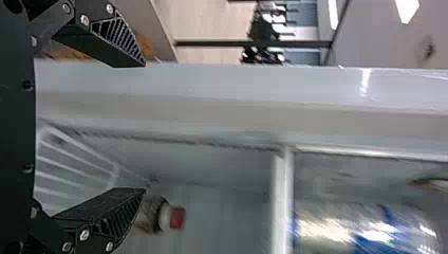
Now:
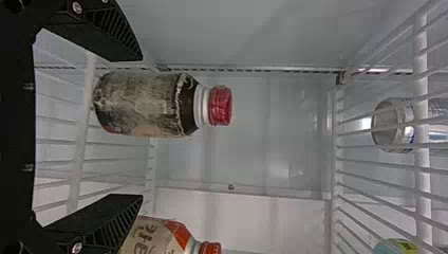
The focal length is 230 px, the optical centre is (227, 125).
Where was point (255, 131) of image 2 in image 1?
[211, 229]
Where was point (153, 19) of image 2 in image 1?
[147, 165]
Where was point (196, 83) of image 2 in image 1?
[164, 203]
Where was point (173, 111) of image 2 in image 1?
[148, 221]
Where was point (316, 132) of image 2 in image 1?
[254, 234]
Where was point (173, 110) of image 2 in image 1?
[148, 220]
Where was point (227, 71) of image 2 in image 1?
[196, 185]
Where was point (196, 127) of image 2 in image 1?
[160, 230]
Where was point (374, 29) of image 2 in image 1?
[265, 179]
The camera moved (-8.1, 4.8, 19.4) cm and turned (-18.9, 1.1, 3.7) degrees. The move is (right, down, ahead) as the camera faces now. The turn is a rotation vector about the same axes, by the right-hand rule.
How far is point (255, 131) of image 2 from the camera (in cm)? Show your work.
In image 1: (211, 229)
Lens distortion: small
With the camera's turn undone = (211, 229) rotated by (18.9, -1.1, -3.7) degrees = (212, 148)
Parallax in x = 212 - 255 = -43 px
Pixels from centre = 212 - 227 = -15 px
Depth = (focal length * move right - pixels from centre * move ahead) / parallax = (230 * (-8.1) - (-15) * 19.4) / (-43) = (-1863 - (-291)) / (-43) = -1572 / (-43) = 36.6 cm
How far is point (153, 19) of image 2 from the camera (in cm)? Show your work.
In image 1: (147, 165)
Lens distortion: small
With the camera's turn undone = (147, 165) rotated by (18.9, -1.1, -3.7) degrees = (143, 94)
Parallax in y = 94 - 19 = 75 px
Pixels from centre = 94 - 125 = -31 px
Depth = (focal length * move down - pixels from centre * move ahead) / parallax = (230 * 4.8 - (-31) * 19.4) / 75 = (1104 - (-601.4)) / 75 = 1705.4 / 75 = 22.7 cm
